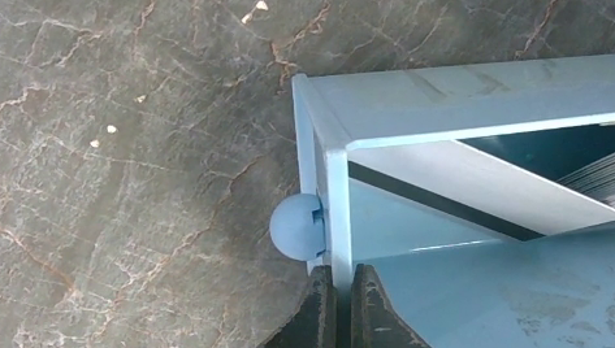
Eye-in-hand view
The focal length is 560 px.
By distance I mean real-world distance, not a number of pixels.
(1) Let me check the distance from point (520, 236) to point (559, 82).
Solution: About 69 millimeters, straight-line.
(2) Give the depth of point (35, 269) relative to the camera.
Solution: Somewhere near 199 millimeters.
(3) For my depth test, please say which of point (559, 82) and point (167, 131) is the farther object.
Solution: Point (167, 131) is the more distant one.
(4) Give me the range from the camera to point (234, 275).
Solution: It's roughly 210 millimeters from the lens.
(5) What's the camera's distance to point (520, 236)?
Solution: Roughly 202 millimeters from the viewpoint.
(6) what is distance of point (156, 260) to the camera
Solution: 203 millimeters or so.
